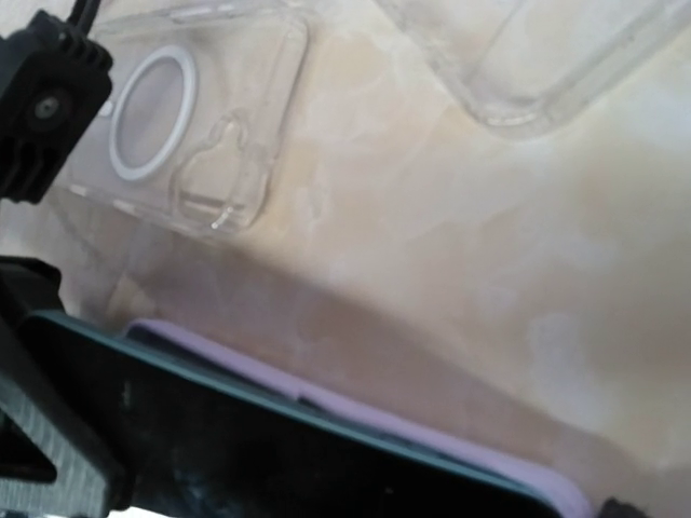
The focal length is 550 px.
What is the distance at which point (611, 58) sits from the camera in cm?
10.6

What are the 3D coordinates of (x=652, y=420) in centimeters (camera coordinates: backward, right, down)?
(-9.4, 5.9, 3.0)

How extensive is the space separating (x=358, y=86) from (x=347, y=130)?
12 mm

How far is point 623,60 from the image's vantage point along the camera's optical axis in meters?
0.105

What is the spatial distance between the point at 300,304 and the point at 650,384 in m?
0.088

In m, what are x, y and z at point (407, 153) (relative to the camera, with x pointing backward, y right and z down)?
(-0.134, 0.017, -0.026)

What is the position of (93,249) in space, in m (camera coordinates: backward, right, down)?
(-0.215, -0.102, -0.004)

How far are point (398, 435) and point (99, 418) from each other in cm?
7.3

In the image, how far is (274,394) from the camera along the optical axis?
13.5 centimetres

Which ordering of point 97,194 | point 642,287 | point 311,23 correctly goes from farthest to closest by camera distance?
point 97,194 → point 311,23 → point 642,287

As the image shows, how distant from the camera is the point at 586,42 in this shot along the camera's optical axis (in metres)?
0.110

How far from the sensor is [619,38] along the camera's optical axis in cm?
10.6

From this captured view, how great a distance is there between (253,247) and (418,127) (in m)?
0.060

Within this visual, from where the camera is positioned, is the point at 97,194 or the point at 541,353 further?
the point at 97,194

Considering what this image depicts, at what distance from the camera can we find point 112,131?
22.1cm

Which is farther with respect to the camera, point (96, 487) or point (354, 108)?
point (354, 108)

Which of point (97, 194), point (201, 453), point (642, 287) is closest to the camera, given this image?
point (642, 287)

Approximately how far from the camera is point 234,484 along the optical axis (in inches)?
4.55

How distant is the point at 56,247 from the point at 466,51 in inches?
7.88

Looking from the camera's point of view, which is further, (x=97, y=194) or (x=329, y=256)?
(x=97, y=194)

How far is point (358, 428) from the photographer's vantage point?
0.113 meters

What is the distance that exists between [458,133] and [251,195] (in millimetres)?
67

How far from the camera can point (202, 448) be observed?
0.389 ft
